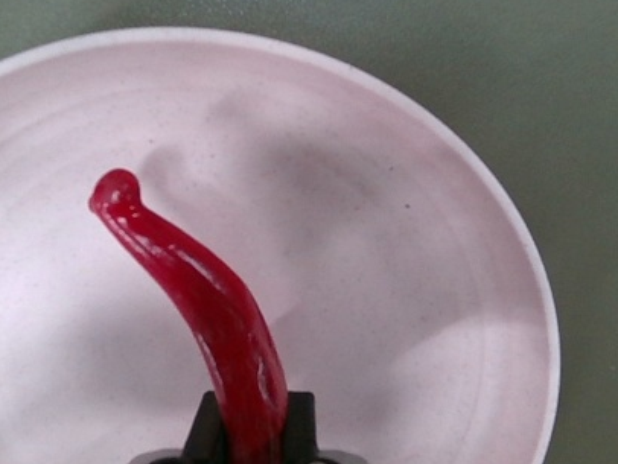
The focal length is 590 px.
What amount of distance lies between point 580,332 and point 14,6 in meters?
0.183

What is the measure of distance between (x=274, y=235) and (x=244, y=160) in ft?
0.072

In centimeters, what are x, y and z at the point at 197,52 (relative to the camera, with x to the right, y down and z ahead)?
(-2.6, -4.1, 13.2)

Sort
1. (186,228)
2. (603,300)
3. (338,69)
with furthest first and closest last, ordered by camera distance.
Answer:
(603,300)
(186,228)
(338,69)

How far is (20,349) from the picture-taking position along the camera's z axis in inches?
6.49

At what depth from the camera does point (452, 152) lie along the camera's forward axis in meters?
0.141

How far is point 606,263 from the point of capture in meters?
0.178

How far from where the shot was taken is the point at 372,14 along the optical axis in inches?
5.86

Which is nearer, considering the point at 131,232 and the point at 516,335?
the point at 131,232

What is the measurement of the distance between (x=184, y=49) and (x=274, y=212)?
1.90 inches

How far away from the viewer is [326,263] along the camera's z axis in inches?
6.42

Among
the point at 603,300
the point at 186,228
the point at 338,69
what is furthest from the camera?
the point at 603,300

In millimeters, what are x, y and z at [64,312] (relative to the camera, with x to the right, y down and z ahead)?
(-68, 22, 164)

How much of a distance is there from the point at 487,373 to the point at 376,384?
0.032 m

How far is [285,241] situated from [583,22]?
0.323 feet

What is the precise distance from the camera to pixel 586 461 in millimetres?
199

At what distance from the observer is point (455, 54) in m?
0.154

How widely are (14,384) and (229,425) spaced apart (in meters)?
0.069

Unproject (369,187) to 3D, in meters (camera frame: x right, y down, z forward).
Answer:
(0.016, -0.012, 0.154)

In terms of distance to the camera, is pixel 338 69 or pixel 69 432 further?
pixel 69 432

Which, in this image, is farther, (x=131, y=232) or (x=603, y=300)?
(x=603, y=300)

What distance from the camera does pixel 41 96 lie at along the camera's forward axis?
13.7cm

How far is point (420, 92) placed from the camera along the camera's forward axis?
0.513ft
